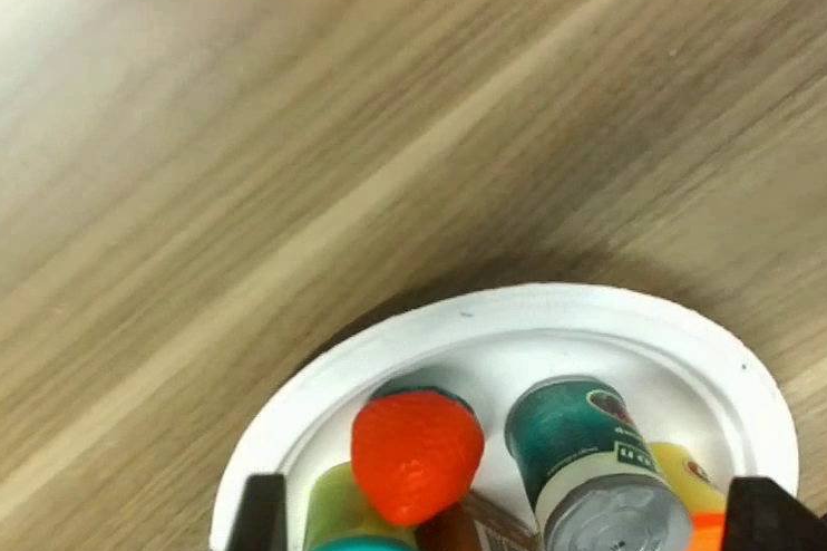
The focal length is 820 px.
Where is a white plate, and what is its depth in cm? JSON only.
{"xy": [521, 334], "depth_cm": 26.8}
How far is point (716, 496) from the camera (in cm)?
28.2
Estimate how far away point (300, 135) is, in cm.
24.4
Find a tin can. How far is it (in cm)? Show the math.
Pixel: (614, 523)
Endpoints: (535, 516), (649, 452)
Size in the image = √((649 - 535)² + (516 - 452)²) = 131 px
Physical size ≈ 4.0 cm
Depth = focal length × physical size / size in the image = 820 × 4.0 / 131 = 25.0 cm
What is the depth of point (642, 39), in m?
0.234
